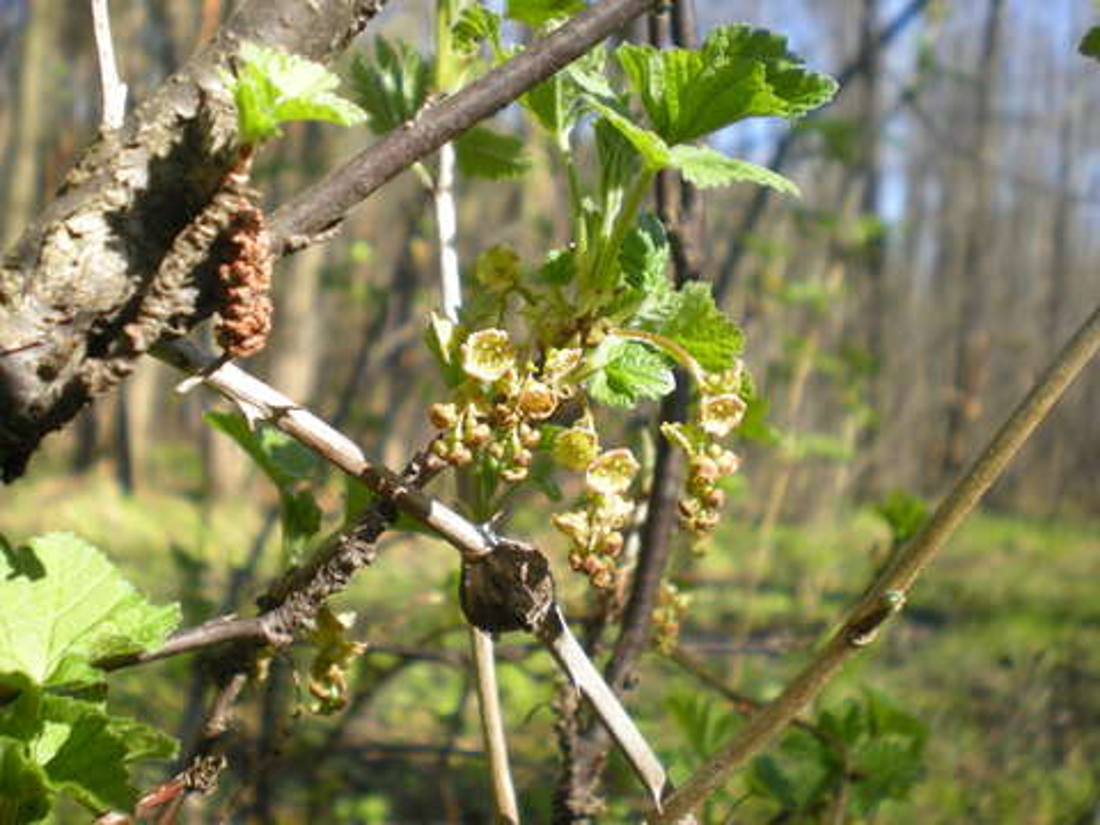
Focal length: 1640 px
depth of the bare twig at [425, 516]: 27.8 centimetres.
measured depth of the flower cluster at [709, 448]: 28.7 centimetres.
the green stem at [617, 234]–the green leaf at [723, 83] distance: 3.1 centimetres.
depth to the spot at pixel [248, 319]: 26.2 centimetres.
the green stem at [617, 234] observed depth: 28.1 centimetres.
